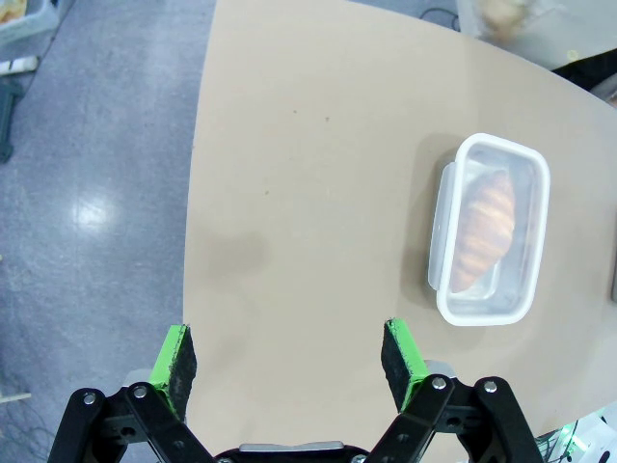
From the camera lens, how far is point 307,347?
0.37 m

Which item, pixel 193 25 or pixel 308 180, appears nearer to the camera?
pixel 308 180

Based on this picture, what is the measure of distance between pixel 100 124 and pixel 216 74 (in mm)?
1062

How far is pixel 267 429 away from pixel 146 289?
38.59 inches

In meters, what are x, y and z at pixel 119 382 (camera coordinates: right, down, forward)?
(-0.782, 0.603, 1.214)

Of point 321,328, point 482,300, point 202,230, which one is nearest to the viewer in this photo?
point 202,230

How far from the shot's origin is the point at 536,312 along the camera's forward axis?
1.351 feet

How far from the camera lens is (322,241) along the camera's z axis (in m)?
0.35

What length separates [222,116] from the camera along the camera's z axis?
12.77 inches

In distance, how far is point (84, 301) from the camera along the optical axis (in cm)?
115.8

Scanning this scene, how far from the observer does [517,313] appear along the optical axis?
1.197 ft

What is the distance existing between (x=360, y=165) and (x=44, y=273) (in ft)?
4.50

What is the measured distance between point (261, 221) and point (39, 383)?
1.61 metres

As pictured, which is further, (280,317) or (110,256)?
(110,256)

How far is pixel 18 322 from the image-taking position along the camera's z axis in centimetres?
112.7

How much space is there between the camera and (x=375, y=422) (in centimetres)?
39.4

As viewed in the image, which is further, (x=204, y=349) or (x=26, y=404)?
(x=26, y=404)

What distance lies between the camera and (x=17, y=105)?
1.02 meters

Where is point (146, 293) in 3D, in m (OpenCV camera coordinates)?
(-0.599, 0.211, 1.188)

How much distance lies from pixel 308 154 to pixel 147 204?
3.267ft

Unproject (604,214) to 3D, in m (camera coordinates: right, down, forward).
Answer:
(0.478, -0.035, 0.417)

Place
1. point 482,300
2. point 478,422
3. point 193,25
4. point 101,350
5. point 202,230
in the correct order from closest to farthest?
point 478,422, point 202,230, point 482,300, point 193,25, point 101,350

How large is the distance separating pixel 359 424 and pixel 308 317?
0.17 m
